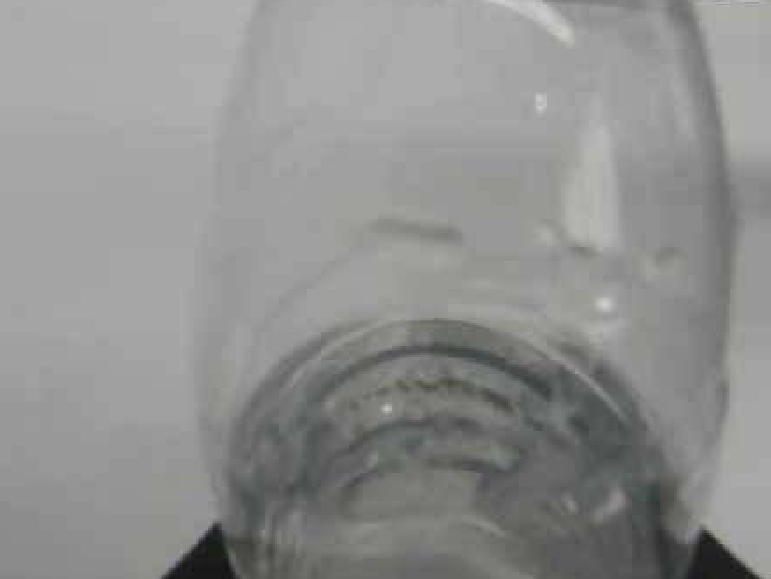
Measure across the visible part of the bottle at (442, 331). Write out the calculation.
True span ≈ 16.1 cm
Edge pixels: (198, 331), (724, 331)
Span in the image = 724 − 198 = 526 px
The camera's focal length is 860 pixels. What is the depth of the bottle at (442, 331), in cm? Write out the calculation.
Depth = focal length × true span ÷ span in the image = 860 × 16.1 ÷ 526 = 26.3 cm
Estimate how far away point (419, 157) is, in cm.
33.6
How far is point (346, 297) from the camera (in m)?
0.262
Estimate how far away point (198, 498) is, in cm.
20.5
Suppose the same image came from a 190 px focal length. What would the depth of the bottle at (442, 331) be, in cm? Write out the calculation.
Depth = focal length × true span ÷ span in the image = 190 × 16.1 ÷ 526 = 5.8 cm
